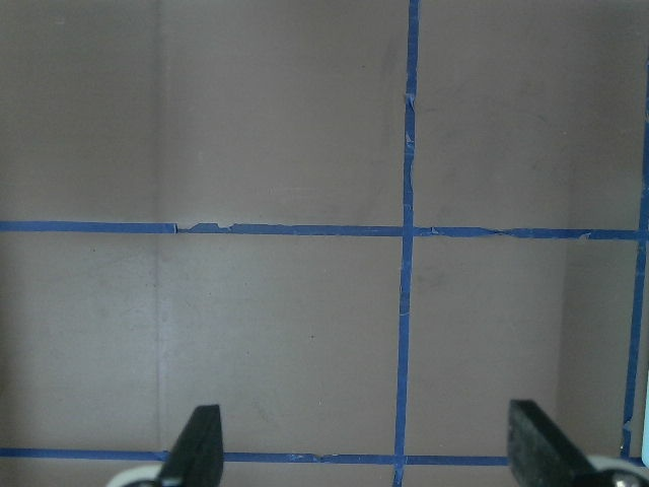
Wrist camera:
Input: Camera distance of the point at (97, 299) (mm)? No need to be exact.
Output: about 480 mm
Input: What's the distance from my viewpoint to the point at (30, 216) (mm)? No need to be exact.
Output: about 473 mm
Input: What's the distance to the point at (122, 229) from the camera position (mm)? No need to be exact.
Output: about 474 mm
Input: How much distance separates the camera from the point at (112, 328) (mm)? No need to be exact.
Output: about 483 mm
Input: Kindly provide the distance between the point at (525, 252) and the point at (112, 328). Report lengths in mm. No need to be exact.
Output: about 428 mm
Input: What's the straight distance from the point at (30, 216) over to the point at (541, 216) (mm)? No need to be exact.
Output: about 512 mm
